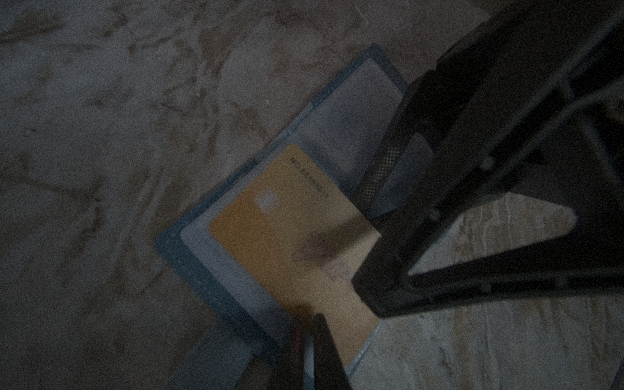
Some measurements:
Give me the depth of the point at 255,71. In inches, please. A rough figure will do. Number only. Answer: 5
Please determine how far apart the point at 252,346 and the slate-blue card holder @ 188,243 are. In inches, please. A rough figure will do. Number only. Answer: 2
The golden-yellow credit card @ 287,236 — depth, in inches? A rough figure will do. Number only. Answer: 4
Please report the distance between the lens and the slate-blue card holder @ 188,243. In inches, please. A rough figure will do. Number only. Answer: 4
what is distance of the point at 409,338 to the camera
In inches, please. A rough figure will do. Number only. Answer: 5
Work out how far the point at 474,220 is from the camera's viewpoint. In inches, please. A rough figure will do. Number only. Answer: 6
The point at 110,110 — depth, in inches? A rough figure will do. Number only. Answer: 4
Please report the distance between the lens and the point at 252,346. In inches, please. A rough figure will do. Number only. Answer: 4
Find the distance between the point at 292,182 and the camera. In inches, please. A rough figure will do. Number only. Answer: 4
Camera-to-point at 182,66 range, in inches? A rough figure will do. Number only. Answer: 5
